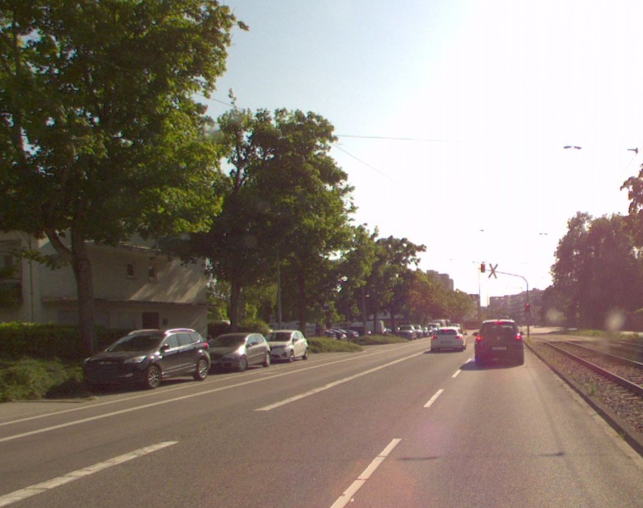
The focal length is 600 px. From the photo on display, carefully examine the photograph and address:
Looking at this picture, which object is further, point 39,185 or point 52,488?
point 39,185

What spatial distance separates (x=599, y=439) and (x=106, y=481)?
5.41m

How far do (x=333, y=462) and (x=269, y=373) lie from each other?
16.2 meters

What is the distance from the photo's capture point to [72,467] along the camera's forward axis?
7.26 meters

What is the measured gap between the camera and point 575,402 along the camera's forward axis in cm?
989

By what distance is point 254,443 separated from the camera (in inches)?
309

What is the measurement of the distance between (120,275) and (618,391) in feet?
98.1

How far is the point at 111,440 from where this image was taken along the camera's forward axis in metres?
9.09

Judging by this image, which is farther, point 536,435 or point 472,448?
point 536,435

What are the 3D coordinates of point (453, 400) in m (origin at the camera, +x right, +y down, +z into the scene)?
(2.54, 2.78, 11.09)

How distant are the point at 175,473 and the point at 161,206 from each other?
16.8 meters

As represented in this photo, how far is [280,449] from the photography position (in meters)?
7.40

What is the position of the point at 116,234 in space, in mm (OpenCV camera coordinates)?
(-6202, -504, 22230)

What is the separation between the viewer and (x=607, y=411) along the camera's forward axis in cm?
817

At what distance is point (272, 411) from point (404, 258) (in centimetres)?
6143

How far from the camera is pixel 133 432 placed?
973 centimetres

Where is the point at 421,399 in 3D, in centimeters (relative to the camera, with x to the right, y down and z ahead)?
(197, 280, 1141)

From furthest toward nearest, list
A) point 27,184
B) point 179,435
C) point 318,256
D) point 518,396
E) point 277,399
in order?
point 318,256, point 27,184, point 277,399, point 518,396, point 179,435

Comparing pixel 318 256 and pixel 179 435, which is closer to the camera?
pixel 179 435

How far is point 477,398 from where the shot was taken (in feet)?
36.2

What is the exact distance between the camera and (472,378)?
15.3 meters

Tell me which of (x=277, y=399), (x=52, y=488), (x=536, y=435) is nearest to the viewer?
(x=52, y=488)

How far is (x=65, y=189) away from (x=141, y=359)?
657cm
